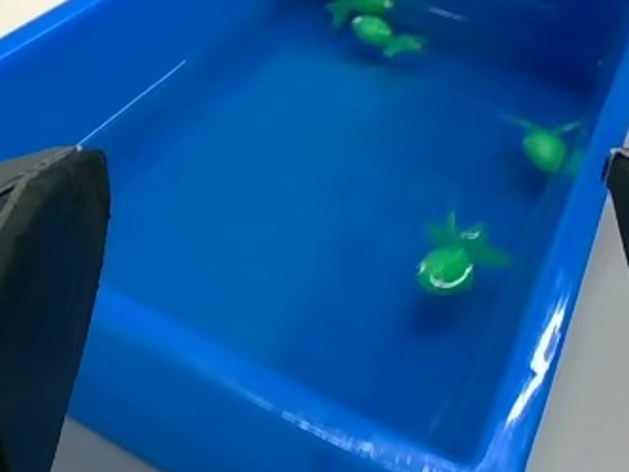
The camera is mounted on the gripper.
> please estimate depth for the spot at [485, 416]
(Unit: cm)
Roughly 15.6 cm
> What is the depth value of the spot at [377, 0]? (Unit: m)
Roughly 0.368 m
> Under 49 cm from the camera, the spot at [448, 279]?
Yes
